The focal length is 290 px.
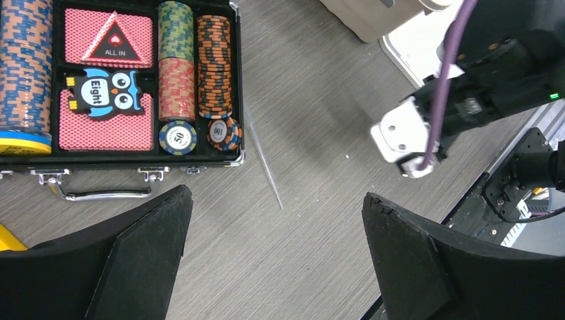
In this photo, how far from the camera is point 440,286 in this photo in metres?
0.077

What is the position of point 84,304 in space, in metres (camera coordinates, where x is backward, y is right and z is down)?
(-0.068, -0.047, 0.034)

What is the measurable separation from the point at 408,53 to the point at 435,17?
0.096m

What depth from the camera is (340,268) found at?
16.02 inches

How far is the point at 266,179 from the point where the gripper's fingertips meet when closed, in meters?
0.238

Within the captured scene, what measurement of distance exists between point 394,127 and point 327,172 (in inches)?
6.32

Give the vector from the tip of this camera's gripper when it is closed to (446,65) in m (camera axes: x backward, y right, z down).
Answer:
(-0.082, 0.136, -0.096)

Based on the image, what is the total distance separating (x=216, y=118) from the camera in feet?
1.096

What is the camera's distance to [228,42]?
0.350 metres

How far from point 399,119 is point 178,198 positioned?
21.7 centimetres

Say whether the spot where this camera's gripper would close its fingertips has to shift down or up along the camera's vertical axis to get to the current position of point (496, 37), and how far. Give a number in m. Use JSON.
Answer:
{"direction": "up", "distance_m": 0.107}

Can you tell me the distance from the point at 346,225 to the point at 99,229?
0.367m

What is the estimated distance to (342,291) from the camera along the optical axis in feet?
1.328

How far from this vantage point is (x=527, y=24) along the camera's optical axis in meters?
0.191

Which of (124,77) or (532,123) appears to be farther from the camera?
(532,123)

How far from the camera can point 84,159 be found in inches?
11.37

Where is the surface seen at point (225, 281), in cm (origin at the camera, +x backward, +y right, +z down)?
(-35.7, -7.1, 15.0)

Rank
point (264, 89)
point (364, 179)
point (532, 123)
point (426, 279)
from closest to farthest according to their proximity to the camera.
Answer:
point (426, 279), point (264, 89), point (364, 179), point (532, 123)

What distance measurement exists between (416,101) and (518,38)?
95mm

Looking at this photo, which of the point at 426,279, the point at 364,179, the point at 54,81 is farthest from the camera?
the point at 364,179

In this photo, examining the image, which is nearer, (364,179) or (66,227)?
(66,227)

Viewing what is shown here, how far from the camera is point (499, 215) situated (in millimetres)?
499

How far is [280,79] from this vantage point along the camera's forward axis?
1.339 feet

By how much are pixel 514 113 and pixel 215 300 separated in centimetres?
37.7

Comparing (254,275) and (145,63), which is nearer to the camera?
(145,63)

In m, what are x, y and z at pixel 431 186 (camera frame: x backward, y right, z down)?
(-0.472, 0.245, 0.042)

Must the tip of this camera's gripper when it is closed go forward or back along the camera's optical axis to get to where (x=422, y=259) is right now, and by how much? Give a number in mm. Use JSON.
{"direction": "back", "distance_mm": 63}
